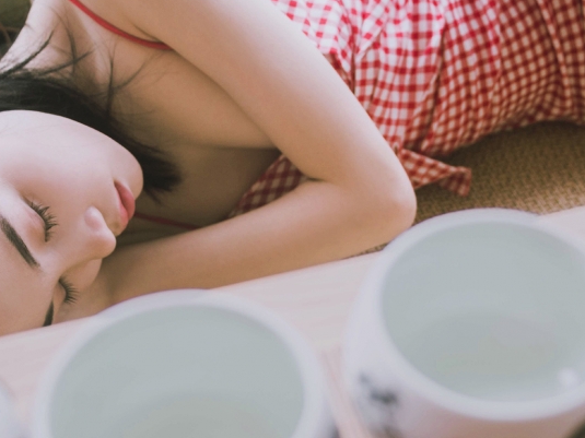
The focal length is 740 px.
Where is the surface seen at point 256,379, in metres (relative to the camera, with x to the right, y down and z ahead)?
(-0.01, 0.06, 0.29)

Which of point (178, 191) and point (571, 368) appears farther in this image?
point (178, 191)

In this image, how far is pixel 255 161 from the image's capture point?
0.87 meters

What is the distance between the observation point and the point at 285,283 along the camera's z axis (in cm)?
41

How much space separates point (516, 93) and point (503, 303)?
2.13 ft

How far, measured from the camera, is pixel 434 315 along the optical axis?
1.07 feet

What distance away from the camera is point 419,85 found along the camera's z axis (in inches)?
34.2

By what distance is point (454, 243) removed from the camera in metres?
0.31

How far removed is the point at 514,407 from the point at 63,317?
0.50 metres

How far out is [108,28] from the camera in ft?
2.49

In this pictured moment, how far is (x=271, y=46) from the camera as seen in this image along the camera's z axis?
0.69m

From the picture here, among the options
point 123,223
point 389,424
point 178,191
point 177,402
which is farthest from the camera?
point 178,191

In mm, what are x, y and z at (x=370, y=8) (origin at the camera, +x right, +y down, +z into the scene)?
(90, -244, 867)

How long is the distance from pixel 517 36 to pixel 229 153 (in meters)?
0.38

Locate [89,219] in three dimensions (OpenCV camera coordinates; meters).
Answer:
(-0.17, 0.00, 0.62)

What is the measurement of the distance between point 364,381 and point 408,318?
6 centimetres

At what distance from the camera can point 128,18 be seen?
0.74 metres

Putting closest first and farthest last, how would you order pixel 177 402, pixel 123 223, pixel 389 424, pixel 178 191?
pixel 389 424 → pixel 177 402 → pixel 123 223 → pixel 178 191

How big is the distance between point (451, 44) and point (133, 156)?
1.30 feet

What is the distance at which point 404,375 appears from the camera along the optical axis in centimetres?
25

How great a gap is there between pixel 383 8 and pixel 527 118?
26cm

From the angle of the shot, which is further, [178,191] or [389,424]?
[178,191]

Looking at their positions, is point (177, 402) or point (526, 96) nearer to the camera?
point (177, 402)
